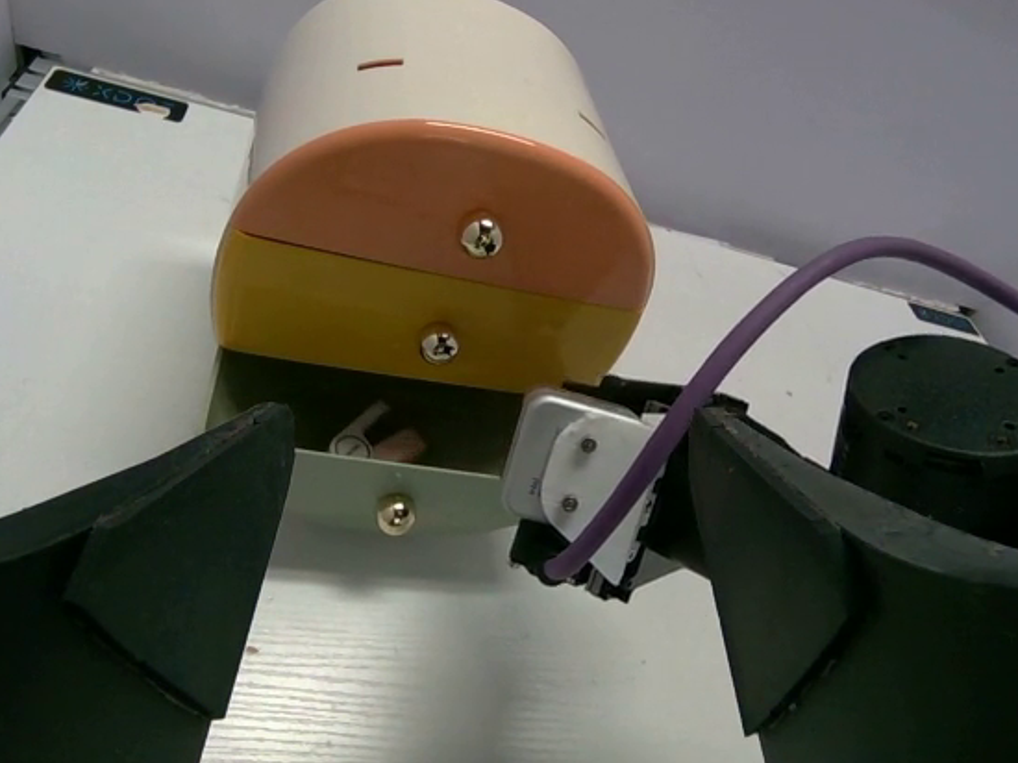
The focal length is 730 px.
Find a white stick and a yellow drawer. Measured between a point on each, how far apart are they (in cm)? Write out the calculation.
White stick: at (356, 423), depth: about 42.5 cm
Yellow drawer: at (343, 306), depth: about 36.4 cm
Difference across the image: about 6.6 cm
Depth difference = 42.5 - 36.4 = 6.1 cm
Distance = sqrt(difference across the image^2 + depth difference^2) = sqrt(6.6^2 + 6.1^2) = 9.0 cm
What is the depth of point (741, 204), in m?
0.84
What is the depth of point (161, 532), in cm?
9.7
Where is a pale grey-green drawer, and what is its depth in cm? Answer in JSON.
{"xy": [332, 491], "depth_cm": 38.9}
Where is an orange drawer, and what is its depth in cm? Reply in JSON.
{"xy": [398, 202], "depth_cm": 32.8}
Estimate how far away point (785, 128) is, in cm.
77.4
